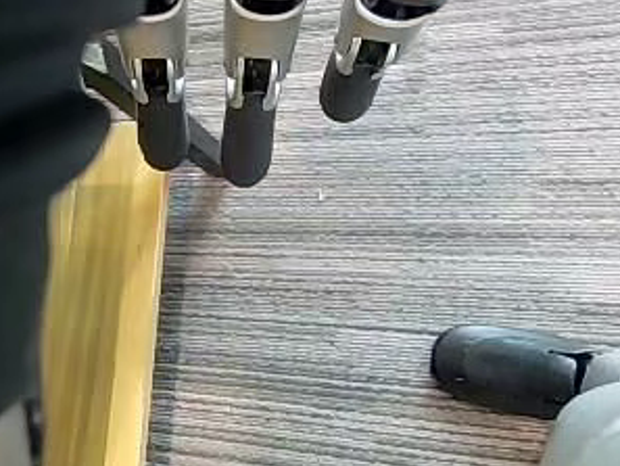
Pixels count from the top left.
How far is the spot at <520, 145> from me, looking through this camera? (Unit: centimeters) roughly 56.1 centimeters
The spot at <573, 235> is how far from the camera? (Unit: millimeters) roughly 548 millimeters
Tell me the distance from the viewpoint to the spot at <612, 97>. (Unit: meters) roughly 0.552 meters
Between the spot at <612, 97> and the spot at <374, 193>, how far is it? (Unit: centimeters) roughly 20.3 centimeters
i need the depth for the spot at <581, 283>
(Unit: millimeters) roughly 542 millimeters
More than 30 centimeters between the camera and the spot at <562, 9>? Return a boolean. true
